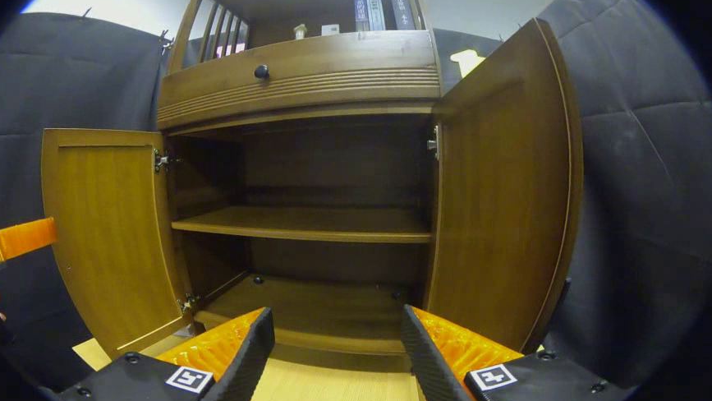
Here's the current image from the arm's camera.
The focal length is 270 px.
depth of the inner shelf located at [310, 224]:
0.498 metres
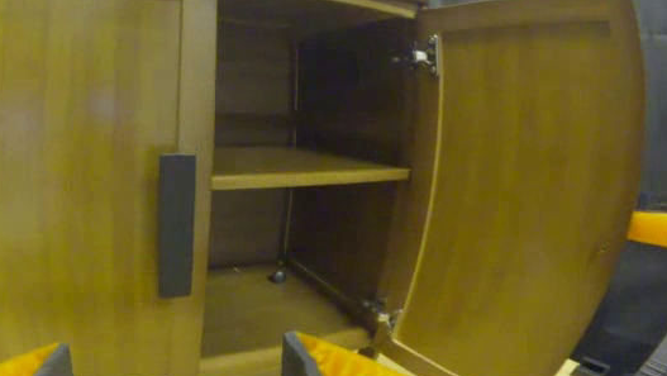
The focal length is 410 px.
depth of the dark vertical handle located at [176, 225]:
0.340 metres
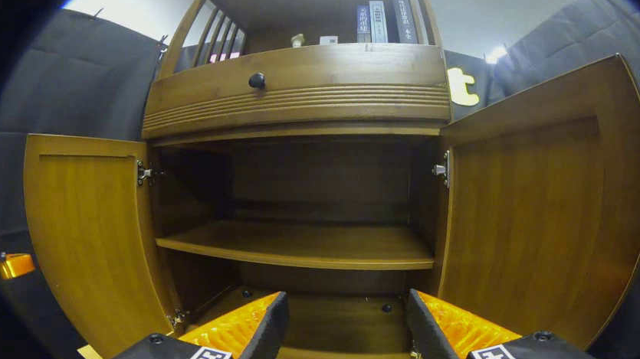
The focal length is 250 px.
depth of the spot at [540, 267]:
0.106 metres
